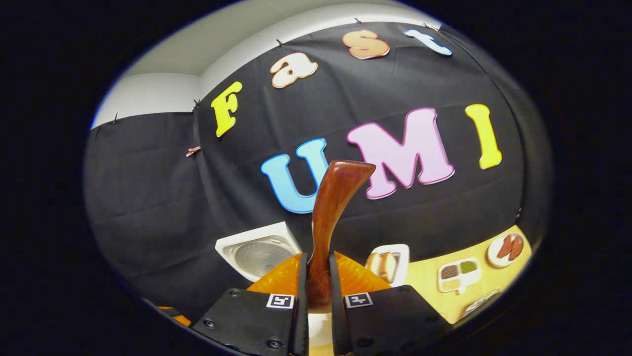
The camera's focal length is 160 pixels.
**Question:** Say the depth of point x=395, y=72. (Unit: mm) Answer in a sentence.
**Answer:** The range from the camera to point x=395, y=72 is 450 mm.

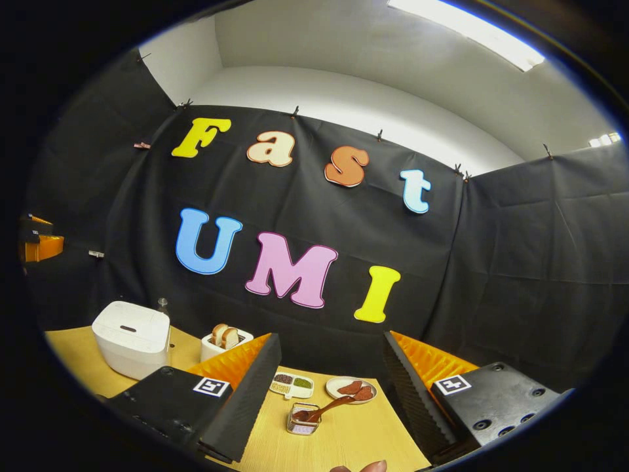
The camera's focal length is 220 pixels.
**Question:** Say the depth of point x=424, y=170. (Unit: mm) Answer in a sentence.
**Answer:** The range from the camera to point x=424, y=170 is 1200 mm.

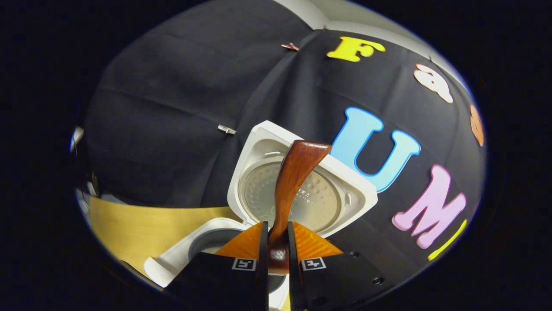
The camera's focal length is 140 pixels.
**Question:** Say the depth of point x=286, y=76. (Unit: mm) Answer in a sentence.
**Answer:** The range from the camera to point x=286, y=76 is 546 mm.

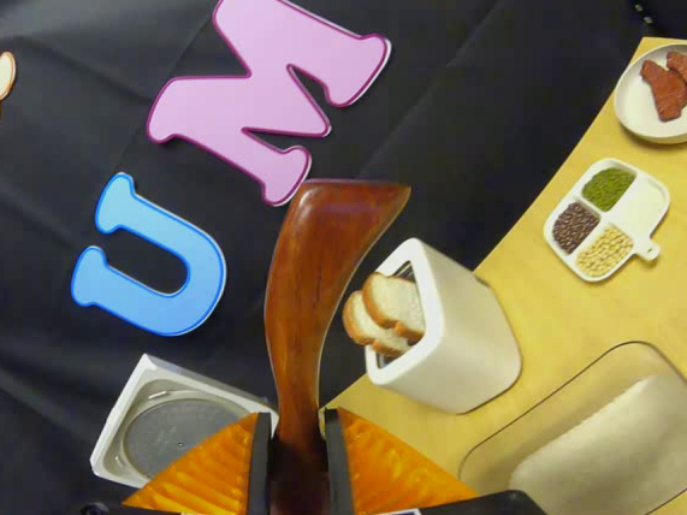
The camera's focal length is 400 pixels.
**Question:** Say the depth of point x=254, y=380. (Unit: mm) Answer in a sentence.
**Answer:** The range from the camera to point x=254, y=380 is 776 mm.

